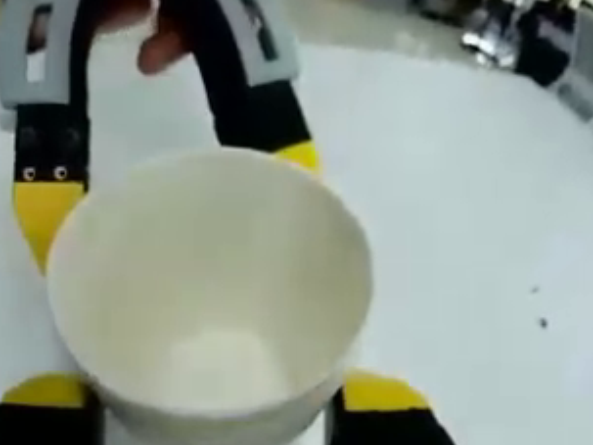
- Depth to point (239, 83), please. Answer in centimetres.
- Approx. 12.6cm.
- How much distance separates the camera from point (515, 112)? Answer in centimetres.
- Approx. 63.1cm.
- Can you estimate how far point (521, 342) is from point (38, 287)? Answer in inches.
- Approx. 12.6in.
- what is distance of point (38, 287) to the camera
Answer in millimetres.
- Approx. 201mm.
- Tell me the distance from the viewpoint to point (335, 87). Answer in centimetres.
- Approx. 49.7cm.
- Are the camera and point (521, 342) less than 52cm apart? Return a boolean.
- True
